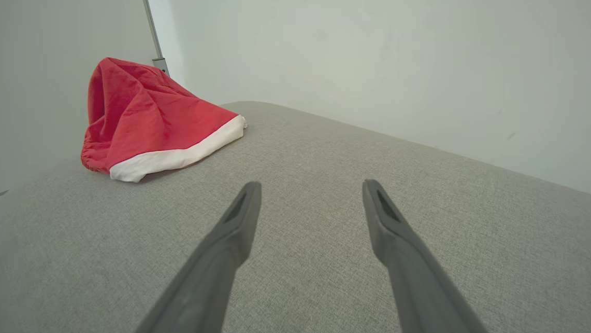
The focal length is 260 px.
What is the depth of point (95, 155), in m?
0.32
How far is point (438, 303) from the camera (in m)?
0.06
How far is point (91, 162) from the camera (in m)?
0.31
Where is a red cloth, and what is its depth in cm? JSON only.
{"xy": [148, 116], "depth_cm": 33.4}
